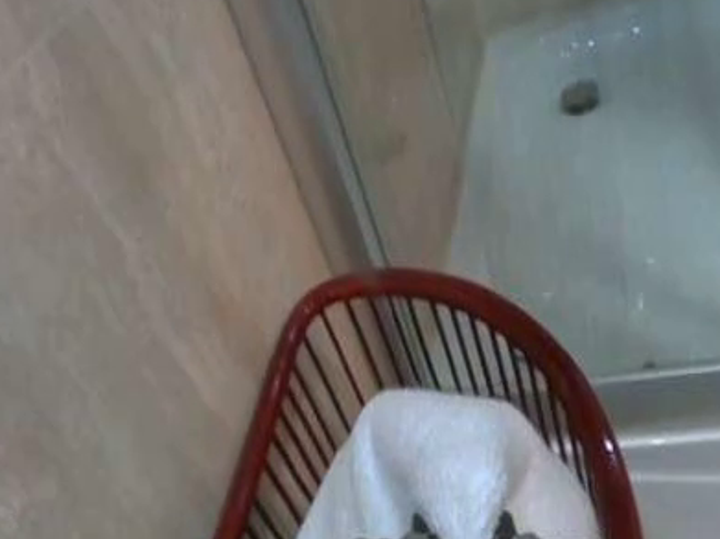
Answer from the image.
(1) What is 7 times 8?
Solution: 7 times 8 is 56.
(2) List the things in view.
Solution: A red basket, a white cloth, a beige wall, a shower floor with a drain, a metal frame and dark gripper tips.
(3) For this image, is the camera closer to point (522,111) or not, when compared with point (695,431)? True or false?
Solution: true
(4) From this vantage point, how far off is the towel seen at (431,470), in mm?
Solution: roughly 167 mm
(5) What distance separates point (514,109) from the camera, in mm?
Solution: roughly 430 mm
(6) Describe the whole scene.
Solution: A camera looks down into a bathroom corner, where a dark red basket with thin slats holds a white cloth. A beige, stone-like wall is on the left, and a pale shower floor with a round drain is at the upper right. Two dark gripper tips show at the bottom edge, against the cloth.
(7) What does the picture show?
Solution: A white cloth sits in a dark red slatted basket beside a shower with a pale floor.
